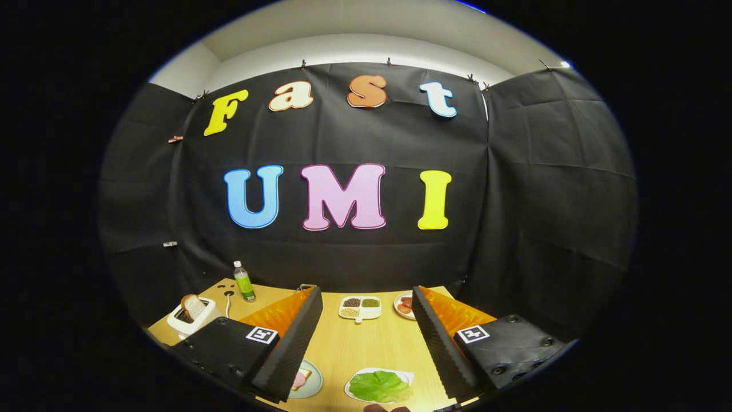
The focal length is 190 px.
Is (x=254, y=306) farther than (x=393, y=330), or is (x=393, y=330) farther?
(x=254, y=306)

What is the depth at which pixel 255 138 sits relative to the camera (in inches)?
27.68

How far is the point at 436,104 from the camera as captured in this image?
2.501 ft

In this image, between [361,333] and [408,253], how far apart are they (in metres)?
0.47

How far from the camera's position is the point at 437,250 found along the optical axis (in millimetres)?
852

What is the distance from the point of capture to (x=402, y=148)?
77.6 cm

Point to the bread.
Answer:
(300,378)

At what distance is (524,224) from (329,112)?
3.557ft

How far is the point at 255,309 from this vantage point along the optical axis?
1.772ft

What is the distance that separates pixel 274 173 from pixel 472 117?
3.517ft

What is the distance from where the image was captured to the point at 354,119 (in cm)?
73.8

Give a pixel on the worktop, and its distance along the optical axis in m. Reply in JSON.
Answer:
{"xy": [366, 349], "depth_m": 0.401}

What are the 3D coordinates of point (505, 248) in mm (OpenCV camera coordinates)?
(679, 198, 753)

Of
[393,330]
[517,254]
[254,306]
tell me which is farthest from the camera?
[517,254]

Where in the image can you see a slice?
[194,306]

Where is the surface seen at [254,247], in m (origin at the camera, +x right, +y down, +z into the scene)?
(-0.556, 0.185, 0.762)

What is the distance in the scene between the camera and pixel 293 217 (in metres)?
0.76

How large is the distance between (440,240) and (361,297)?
47.3 centimetres

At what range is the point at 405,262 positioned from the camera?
32.87 inches
